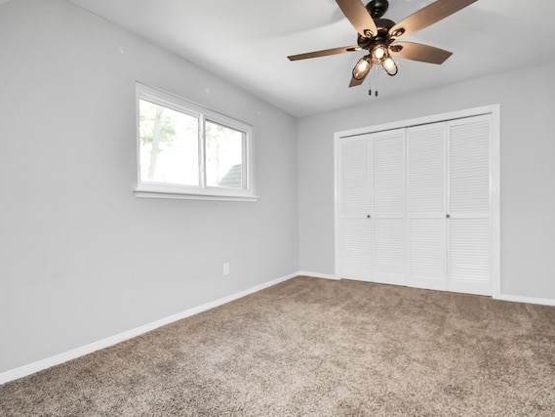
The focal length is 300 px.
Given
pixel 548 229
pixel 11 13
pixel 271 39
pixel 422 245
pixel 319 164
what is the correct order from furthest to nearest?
pixel 319 164, pixel 422 245, pixel 548 229, pixel 271 39, pixel 11 13

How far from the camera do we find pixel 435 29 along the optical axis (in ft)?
7.99

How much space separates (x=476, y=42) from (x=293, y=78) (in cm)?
164

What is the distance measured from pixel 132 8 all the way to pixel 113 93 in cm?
59

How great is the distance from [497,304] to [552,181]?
131 centimetres

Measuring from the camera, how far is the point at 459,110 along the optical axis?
3.48 meters

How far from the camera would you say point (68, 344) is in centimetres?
195

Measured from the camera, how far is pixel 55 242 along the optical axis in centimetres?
189

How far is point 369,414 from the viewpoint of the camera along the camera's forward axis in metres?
1.42

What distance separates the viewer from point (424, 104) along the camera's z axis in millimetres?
3692

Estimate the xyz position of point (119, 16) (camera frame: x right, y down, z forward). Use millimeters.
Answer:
(-1142, -1386, 2167)

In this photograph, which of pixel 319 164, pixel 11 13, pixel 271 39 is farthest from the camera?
pixel 319 164

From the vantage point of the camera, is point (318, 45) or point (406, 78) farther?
point (406, 78)

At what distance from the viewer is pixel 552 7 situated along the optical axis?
7.22 feet

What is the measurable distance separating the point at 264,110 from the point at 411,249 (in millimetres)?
2528

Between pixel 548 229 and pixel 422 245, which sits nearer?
pixel 548 229

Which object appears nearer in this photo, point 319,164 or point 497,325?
point 497,325

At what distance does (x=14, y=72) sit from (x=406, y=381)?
2.84 meters

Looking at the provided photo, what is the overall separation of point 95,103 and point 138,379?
1.84 metres

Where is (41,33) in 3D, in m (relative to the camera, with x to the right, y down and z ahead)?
(-1.47, -1.09, 1.86)

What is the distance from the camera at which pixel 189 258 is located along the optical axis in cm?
282

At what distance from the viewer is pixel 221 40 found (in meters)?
2.50

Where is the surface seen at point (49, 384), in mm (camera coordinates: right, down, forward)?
(-1280, 983, 1672)
